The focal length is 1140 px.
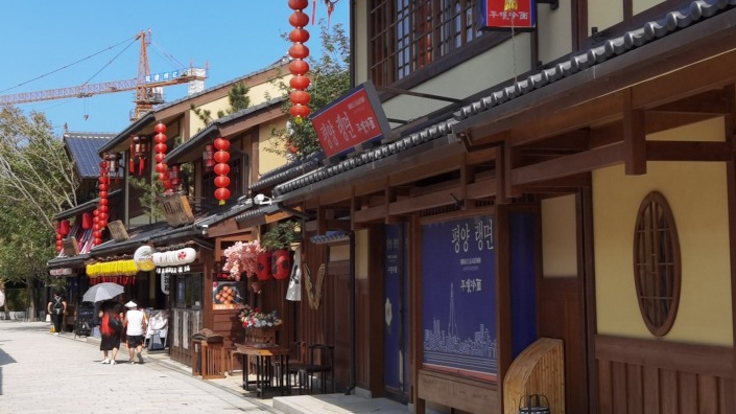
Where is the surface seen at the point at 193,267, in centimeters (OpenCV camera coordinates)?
(-458, 156, 3098)

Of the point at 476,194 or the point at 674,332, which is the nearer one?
the point at 674,332

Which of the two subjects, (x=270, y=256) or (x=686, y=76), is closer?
(x=686, y=76)

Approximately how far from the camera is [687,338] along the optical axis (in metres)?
9.00

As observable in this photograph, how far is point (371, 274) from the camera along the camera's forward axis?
59.1 feet

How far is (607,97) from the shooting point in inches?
308

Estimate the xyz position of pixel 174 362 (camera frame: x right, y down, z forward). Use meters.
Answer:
(-5.10, 4.10, 31.41)

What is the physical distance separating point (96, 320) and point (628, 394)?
40166 mm

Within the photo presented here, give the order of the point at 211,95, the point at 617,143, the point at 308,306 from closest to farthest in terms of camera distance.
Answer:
the point at 617,143, the point at 308,306, the point at 211,95

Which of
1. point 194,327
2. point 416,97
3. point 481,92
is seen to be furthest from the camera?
point 194,327

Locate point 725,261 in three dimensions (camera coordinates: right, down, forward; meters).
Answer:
(2.70, 0.42, 8.44)

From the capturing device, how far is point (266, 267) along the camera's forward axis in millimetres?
23728

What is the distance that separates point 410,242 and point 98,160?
43349 millimetres

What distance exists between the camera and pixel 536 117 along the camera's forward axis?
28.8ft

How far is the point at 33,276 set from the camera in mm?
66134

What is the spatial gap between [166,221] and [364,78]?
22.5 metres

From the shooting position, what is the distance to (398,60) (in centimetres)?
1760

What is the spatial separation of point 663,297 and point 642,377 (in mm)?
781

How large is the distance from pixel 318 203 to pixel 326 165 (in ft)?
5.55

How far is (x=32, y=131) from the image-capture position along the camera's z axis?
192 feet

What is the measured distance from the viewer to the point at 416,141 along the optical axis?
1164 cm

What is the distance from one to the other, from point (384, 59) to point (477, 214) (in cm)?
579
